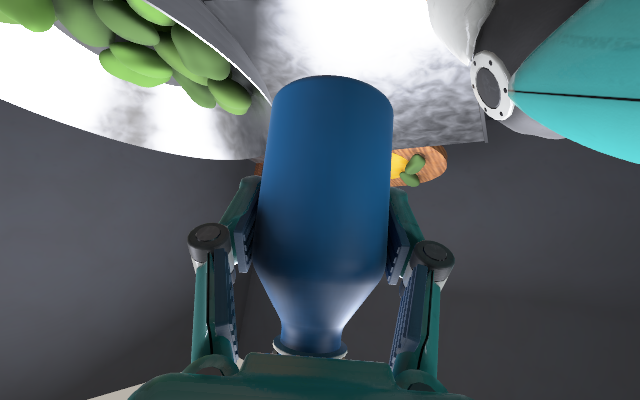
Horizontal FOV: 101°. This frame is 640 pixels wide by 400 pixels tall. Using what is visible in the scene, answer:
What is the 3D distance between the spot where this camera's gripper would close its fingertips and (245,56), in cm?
49.4

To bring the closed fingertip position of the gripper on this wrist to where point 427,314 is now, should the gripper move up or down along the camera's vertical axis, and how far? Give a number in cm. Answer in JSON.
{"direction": "down", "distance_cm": 2.7}

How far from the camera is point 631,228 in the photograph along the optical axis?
161.6 centimetres

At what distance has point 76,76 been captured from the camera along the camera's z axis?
0.809 meters

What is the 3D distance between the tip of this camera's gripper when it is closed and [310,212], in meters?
0.041

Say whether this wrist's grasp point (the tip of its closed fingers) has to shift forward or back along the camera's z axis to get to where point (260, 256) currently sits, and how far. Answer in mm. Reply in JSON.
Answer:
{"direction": "back", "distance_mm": 33}

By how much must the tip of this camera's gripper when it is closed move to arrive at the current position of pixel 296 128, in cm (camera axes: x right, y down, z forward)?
(-1.0, -3.5, -3.2)

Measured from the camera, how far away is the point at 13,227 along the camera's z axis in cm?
171.4

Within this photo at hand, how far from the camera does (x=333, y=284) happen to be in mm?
95

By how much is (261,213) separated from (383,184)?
0.051 m

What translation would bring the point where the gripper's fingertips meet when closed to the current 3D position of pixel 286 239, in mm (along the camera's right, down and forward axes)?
(-13, 7, -40)

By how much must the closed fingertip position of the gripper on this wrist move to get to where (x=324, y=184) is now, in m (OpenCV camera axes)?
(0.000, -0.012, -0.039)

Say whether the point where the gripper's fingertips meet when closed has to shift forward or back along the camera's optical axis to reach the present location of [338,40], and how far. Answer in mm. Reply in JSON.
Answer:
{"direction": "forward", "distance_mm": 484}

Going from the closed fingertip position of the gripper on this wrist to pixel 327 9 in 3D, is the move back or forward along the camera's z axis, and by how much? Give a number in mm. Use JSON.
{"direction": "forward", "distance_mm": 408}

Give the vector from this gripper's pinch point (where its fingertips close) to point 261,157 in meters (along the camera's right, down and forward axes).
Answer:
(-0.346, -0.257, 1.436)

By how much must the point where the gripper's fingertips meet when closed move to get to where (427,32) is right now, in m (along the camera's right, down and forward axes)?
(0.226, -0.361, 0.428)

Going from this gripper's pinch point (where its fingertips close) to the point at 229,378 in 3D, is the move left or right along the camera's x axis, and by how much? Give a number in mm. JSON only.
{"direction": "left", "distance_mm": 19}

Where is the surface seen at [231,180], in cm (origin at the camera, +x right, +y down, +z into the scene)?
(-101.4, -22.3, 305.9)

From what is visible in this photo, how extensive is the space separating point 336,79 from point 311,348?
0.345 feet

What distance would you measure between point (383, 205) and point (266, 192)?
4.8cm
